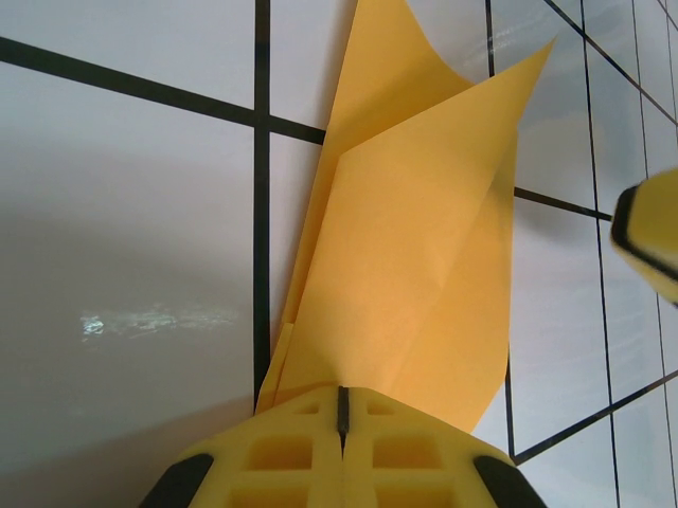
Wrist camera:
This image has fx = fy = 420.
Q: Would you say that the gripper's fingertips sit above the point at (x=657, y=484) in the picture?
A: Yes.
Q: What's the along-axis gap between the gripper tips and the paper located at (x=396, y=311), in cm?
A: 2.5 cm.
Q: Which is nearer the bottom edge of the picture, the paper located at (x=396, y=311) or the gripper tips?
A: The gripper tips.
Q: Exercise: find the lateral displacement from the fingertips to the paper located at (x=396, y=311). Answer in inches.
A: Right by 0.6 in.
